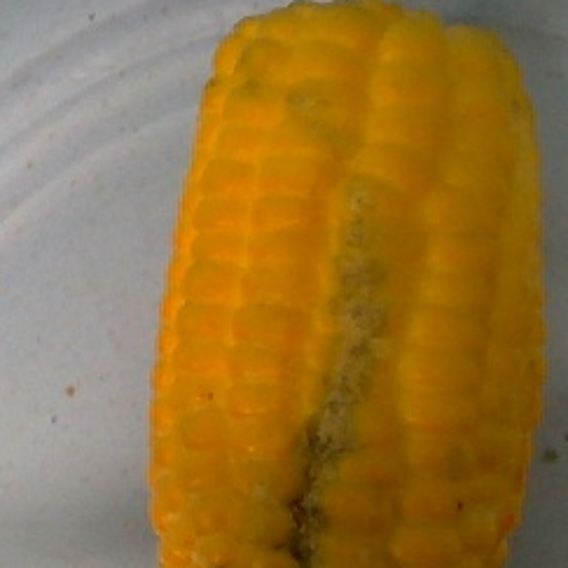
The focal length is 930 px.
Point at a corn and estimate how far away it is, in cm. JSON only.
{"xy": [351, 356], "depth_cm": 8.5}
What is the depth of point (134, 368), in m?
0.139
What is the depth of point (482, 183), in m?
0.088
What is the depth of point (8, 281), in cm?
14.3
